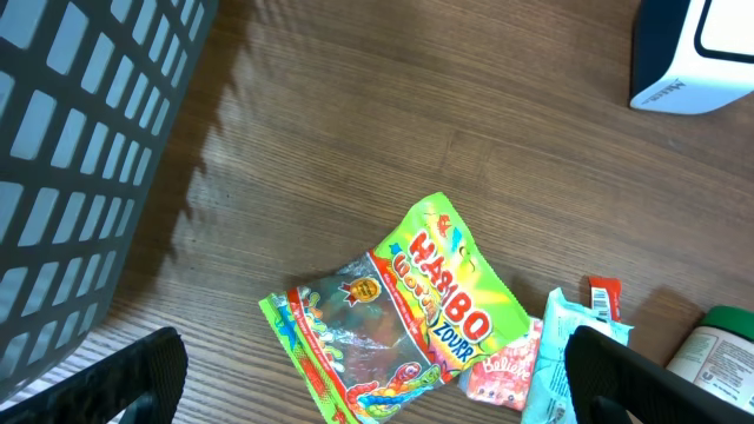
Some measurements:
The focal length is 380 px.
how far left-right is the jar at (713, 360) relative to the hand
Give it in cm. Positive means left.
-27.5
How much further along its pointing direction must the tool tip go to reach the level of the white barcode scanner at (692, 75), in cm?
26.0
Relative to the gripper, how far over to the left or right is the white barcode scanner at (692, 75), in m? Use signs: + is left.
-0.259
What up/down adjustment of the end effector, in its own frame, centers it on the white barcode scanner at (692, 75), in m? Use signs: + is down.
-0.036
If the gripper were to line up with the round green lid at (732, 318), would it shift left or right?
right
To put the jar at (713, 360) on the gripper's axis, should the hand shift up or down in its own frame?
down
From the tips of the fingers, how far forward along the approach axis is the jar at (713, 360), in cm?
15.6
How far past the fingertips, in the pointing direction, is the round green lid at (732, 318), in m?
0.177
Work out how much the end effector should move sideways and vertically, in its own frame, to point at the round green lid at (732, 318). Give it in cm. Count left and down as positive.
[-29.8, 14.8]
